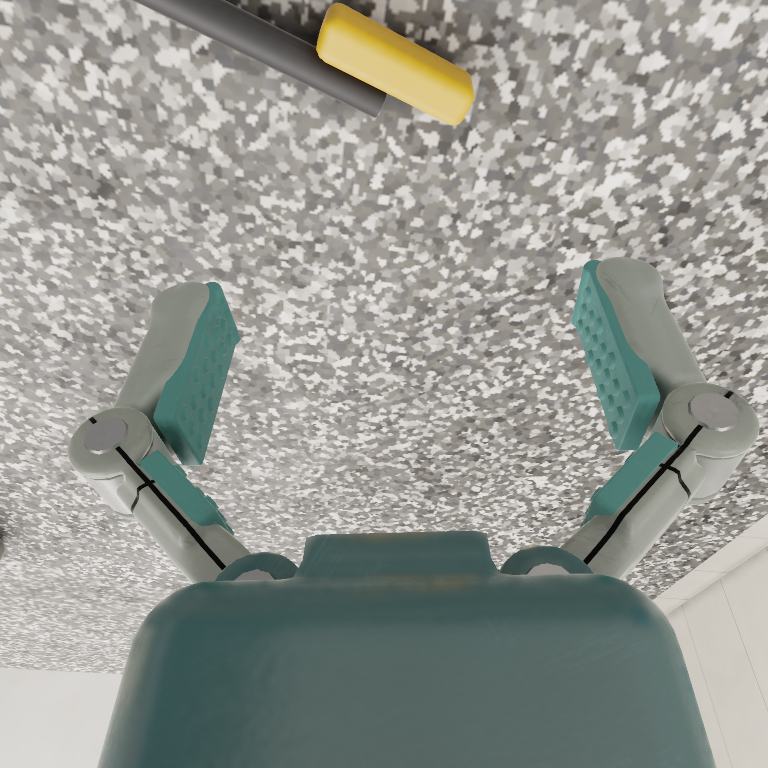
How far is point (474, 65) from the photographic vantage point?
20.7cm

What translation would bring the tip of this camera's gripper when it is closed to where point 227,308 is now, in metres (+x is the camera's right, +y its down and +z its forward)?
(-0.035, 0.002, -0.001)

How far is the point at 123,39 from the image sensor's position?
0.20 m

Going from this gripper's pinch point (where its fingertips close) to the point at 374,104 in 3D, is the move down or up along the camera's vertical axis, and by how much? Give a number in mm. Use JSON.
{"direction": "up", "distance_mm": 79}

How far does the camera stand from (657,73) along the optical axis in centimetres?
20.8

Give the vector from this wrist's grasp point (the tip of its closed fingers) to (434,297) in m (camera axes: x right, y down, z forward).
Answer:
(0.022, -0.025, 0.170)

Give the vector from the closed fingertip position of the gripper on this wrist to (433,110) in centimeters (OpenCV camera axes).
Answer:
(1.4, -7.6, 8.1)

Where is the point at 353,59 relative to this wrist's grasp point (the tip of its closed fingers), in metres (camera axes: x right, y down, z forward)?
(-0.013, -0.087, 0.069)

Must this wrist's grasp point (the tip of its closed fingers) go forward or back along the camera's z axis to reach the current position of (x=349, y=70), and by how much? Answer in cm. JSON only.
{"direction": "forward", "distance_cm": 7.2}

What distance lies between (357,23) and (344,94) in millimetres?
22

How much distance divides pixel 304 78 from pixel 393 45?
1.25 inches

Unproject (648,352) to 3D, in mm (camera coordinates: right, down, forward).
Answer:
(42, -5, 93)

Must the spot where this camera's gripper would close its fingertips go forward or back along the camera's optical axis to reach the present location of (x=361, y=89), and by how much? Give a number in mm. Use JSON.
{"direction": "forward", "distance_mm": 80}

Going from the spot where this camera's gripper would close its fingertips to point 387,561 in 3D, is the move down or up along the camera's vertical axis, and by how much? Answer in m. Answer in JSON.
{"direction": "down", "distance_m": 0.037}

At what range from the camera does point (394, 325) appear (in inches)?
11.98

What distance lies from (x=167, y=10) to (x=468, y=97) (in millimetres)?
99

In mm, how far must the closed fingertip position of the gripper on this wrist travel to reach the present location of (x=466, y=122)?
135

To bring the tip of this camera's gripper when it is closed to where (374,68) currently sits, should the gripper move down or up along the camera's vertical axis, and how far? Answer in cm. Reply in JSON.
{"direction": "up", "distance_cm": 8.5}

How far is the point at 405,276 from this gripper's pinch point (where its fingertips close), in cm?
16.4

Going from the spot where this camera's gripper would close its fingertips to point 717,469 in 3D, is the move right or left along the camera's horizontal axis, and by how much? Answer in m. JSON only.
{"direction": "right", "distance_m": 0.045}
